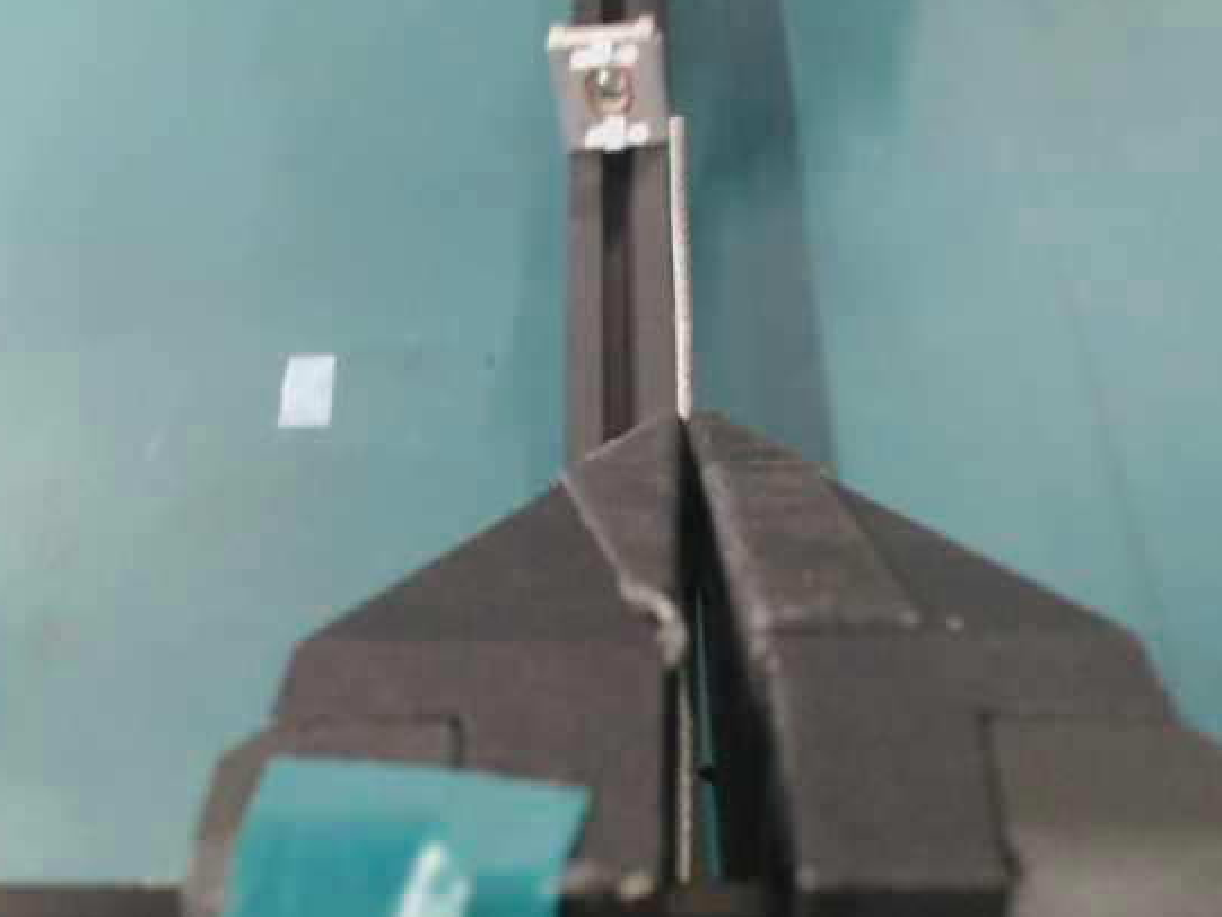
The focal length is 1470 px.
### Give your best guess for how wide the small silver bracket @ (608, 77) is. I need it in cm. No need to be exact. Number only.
2

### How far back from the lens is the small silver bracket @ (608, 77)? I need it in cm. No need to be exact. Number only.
27

